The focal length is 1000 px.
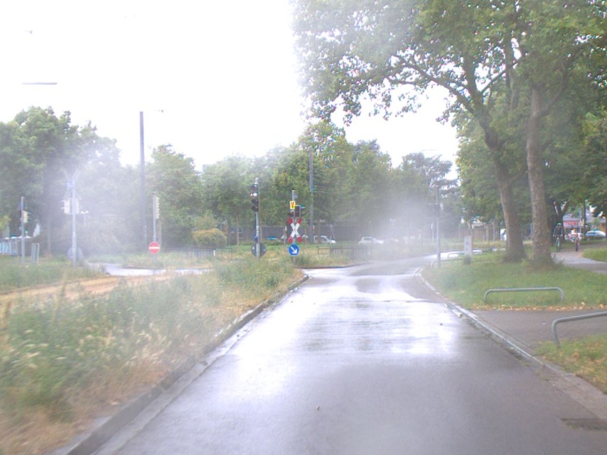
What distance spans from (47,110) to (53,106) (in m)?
6.56

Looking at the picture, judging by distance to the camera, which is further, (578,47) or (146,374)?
(578,47)

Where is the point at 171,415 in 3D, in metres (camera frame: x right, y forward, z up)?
(-1.13, 8.72, -1.54)

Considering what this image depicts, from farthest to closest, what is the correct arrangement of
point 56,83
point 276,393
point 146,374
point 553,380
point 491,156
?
1. point 56,83
2. point 491,156
3. point 553,380
4. point 276,393
5. point 146,374

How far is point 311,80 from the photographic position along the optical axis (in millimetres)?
35671

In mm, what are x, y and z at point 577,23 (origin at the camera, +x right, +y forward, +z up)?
(6443, 23266, 4585)

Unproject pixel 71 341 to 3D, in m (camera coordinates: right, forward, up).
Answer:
(-2.05, 9.12, -0.97)

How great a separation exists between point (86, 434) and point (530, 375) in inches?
233

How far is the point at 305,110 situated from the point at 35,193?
104 ft

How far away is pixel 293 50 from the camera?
35.7m

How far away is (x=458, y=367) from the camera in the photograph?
39.3ft

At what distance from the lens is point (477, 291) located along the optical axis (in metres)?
24.6

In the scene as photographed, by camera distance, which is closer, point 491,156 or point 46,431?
point 46,431

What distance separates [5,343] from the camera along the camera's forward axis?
32.0ft

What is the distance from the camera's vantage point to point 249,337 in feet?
50.8

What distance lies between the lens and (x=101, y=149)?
245 feet

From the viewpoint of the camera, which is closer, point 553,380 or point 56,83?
point 553,380

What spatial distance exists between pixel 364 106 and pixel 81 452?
112 feet

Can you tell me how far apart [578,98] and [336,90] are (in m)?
9.98

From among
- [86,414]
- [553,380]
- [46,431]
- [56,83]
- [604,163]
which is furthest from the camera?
[604,163]

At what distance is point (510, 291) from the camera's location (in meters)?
23.0

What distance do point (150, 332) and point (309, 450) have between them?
401cm

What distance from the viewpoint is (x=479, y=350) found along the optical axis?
45.0 ft
